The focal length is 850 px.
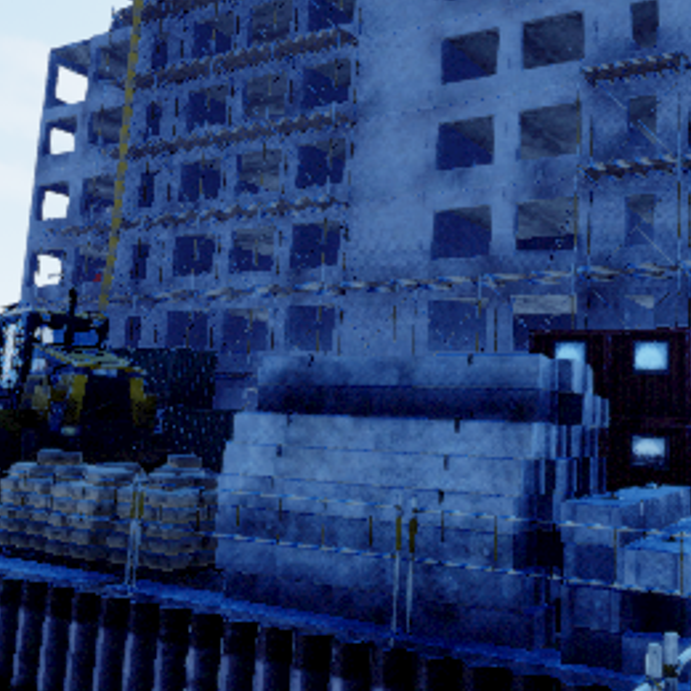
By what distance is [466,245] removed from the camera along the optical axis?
40358mm

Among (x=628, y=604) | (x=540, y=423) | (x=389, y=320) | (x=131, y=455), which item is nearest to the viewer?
(x=628, y=604)

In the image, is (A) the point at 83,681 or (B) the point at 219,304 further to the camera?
(B) the point at 219,304

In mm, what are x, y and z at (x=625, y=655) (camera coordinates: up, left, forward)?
(-2779, -2529, 7410)

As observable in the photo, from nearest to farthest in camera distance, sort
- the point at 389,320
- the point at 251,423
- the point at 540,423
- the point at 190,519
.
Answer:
the point at 540,423
the point at 251,423
the point at 190,519
the point at 389,320

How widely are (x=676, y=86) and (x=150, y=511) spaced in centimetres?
2719

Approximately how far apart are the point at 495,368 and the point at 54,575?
262 inches

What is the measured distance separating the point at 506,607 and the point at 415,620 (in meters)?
1.10

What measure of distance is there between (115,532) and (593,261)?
79.8 feet

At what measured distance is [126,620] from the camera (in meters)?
10.9

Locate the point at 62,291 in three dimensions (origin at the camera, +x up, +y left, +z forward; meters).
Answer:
(3.23, 15.72, 52.18)

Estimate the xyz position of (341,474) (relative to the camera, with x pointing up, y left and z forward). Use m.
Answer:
(-1.45, -0.01, 9.86)

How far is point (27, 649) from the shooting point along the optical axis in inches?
463

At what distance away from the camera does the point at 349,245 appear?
131ft

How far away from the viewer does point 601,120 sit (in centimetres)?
3277

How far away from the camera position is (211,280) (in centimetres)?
4505

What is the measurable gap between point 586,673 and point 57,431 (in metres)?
11.0

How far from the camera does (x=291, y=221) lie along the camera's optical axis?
1663 inches

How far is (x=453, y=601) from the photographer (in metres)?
8.80

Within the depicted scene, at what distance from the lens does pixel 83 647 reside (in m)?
11.2

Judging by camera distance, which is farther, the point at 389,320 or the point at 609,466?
the point at 389,320

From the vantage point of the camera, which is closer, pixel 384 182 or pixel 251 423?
pixel 251 423

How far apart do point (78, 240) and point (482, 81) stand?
26.6 meters
